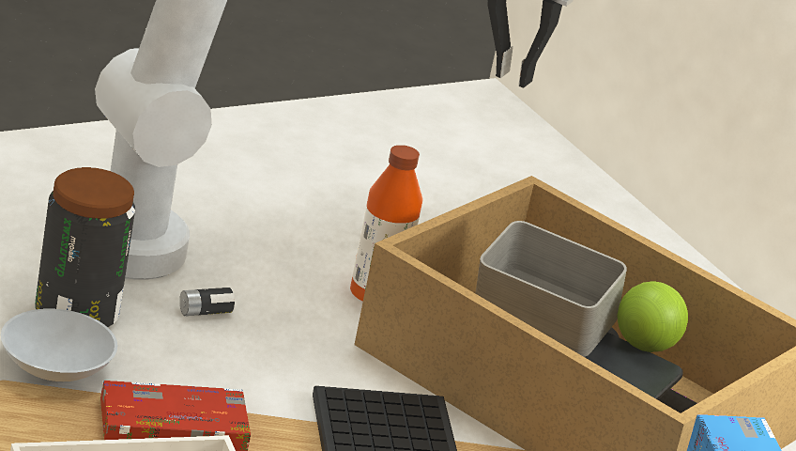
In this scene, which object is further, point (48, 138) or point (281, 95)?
point (281, 95)

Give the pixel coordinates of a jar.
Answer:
[86, 243]

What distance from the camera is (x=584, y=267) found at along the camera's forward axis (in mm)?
2614

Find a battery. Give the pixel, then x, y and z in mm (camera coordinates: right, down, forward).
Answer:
[206,302], at (-192, 77, 2605)

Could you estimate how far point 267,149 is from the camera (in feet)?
9.694

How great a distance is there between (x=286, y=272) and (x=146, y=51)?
30.0cm

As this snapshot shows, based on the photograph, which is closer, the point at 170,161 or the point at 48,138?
the point at 170,161

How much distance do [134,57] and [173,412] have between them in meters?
0.400

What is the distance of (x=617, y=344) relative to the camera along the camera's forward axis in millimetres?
2591

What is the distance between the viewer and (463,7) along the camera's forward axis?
4926 millimetres

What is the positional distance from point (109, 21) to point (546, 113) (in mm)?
1623

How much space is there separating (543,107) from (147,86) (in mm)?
717

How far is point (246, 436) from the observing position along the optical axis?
7.903ft

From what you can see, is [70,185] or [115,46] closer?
[70,185]

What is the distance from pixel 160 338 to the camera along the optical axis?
2.567 meters

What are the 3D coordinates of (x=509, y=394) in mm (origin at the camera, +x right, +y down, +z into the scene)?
(108, 163, 2505)

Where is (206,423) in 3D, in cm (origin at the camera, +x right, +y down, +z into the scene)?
(-17.9, 18.4, 241.0)

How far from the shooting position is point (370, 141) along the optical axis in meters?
3.019

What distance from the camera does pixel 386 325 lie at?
8.485 feet
